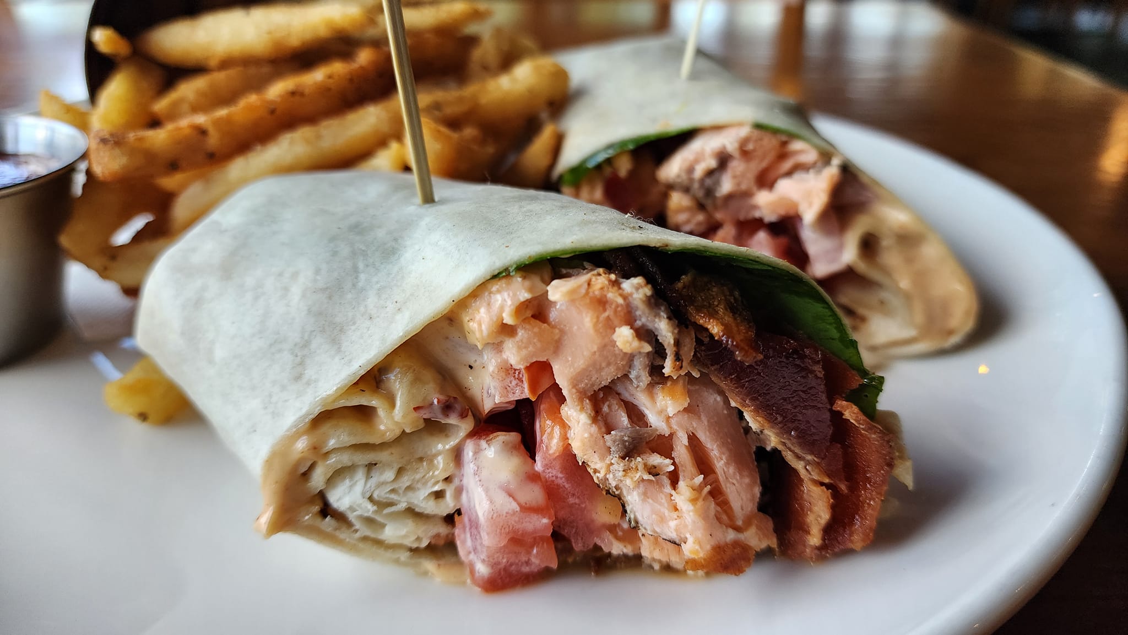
Question: Camera distance of the seasoned fry at column 242, row 120, in centimetres? Roughly is fine. Digits only.
Answer: 19

Question: quick check: the surface at column 936, row 271 or the wrap half at column 514, row 381 closer to cam?
Answer: wrap half at column 514, row 381

Question: Let me know the depth of the diced tomato piece at column 502, row 512. Use centimetres. Roughly is fine. Digits only.
Answer: 14

Question: Please verify whether the lens is less than 40 cm from the surface at column 770, row 139. Return a boolean.
Answer: true

